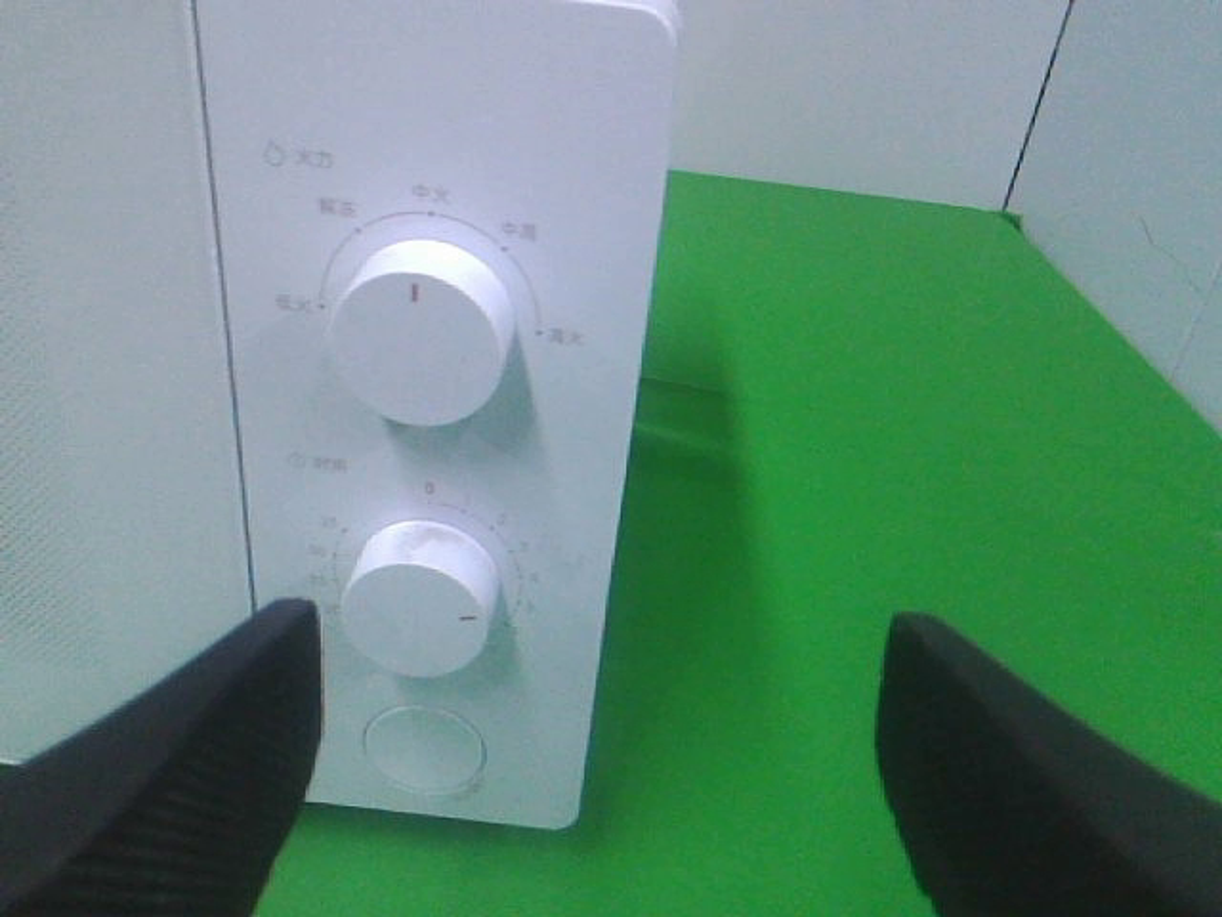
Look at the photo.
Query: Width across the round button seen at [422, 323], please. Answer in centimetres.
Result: Around 3.6 cm
